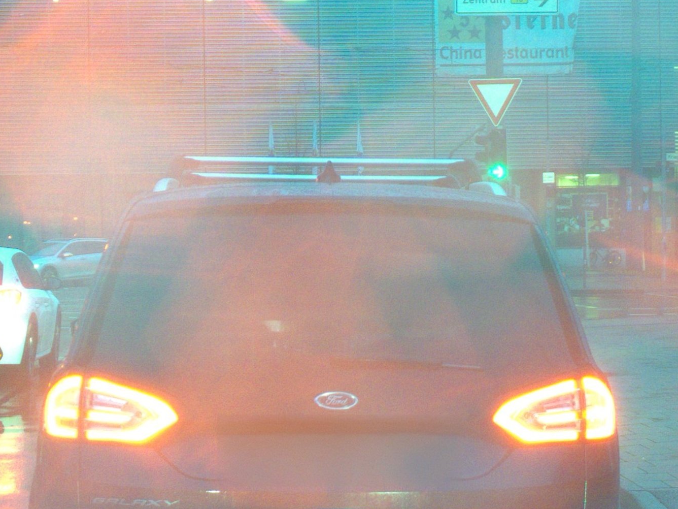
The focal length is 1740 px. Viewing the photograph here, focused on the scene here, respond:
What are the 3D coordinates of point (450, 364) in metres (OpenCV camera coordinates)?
(0.31, 0.30, 4.77)

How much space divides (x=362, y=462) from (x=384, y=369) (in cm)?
26

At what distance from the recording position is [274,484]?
468 centimetres

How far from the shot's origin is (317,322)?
4784mm

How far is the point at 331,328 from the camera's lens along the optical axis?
15.6 feet

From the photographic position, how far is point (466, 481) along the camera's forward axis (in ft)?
15.4

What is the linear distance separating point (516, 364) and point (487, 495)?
360 millimetres

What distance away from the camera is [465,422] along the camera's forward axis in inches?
187

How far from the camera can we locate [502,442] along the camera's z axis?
4.76 m

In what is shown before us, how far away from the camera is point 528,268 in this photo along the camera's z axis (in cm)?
483

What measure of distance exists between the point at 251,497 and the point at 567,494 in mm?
868

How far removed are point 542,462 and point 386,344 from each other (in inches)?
21.8

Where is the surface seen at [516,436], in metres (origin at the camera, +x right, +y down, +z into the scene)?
(0.49, 0.50, 4.81)

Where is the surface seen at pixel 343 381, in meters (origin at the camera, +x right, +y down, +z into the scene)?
(0.01, 0.34, 4.76)

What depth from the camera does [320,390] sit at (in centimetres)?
475

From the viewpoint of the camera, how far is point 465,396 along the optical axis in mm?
4774

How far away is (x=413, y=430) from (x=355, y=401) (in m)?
0.18

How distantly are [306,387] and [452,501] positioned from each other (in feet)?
1.66
